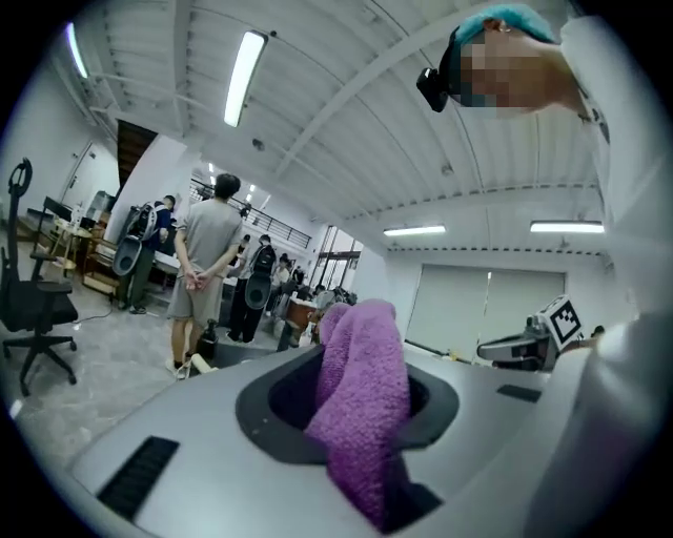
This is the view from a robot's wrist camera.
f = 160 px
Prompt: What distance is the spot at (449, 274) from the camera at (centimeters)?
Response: Roughly 355.9 centimeters

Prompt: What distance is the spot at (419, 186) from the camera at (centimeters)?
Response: Roughly 200.8 centimeters

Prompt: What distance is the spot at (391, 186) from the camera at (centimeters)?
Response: Roughly 221.2 centimeters

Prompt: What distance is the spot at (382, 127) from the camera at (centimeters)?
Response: Roughly 133.1 centimeters

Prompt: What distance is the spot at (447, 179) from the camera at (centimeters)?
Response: Roughly 167.3 centimeters

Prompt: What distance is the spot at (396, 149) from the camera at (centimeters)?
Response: Roughly 155.7 centimeters

